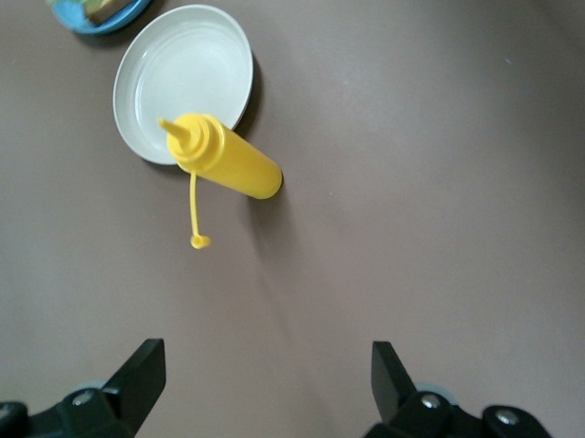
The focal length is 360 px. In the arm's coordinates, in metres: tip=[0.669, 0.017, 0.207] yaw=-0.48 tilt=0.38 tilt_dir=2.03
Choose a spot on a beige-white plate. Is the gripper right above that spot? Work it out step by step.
Beige-white plate: pixel (183, 78)
Spot straight below the gripper: (346, 298)
Offset right in the image ≈ -0.197 m
Offset up in the image ≈ 0.273 m
Image right, in the arm's axes = (cos(yaw), sin(yaw)) = (cos(-0.48), sin(-0.48)) = (0.887, -0.462)
Image up, in the arm's axes = (-sin(yaw), cos(yaw)) = (0.462, 0.887)
Move = offset right × image right + offset up × image up = -0.197 × (0.887, -0.462) + 0.273 × (0.462, 0.887) = (-0.049, 0.333) m
New position = tip + move = (0.669, 0.017) + (-0.049, 0.333) = (0.620, 0.350) m
Length of the move = √((-0.049)² + 0.333²) = 0.337 m
Lined up (within 0.02 m)? 0.337 ≥ 0.02, so no
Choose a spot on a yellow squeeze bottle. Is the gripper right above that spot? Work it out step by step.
Yellow squeeze bottle: pixel (228, 163)
Spot straight below the gripper: (346, 298)
Offset right in the image ≈ -0.072 m
Offset up in the image ≈ 0.119 m
Image right, in the arm's axes = (cos(yaw), sin(yaw)) = (cos(-0.48), sin(-0.48)) = (0.887, -0.462)
Image up, in the arm's axes = (-sin(yaw), cos(yaw)) = (0.462, 0.887)
Move = offset right × image right + offset up × image up = -0.072 × (0.887, -0.462) + 0.119 × (0.462, 0.887) = (-0.009, 0.139) m
New position = tip + move = (0.669, 0.017) + (-0.009, 0.139) = (0.660, 0.156) m
Length of the move = √((-0.009)² + 0.139²) = 0.139 m
Lined up (within 0.02 m)? 0.139 ≥ 0.02, so no
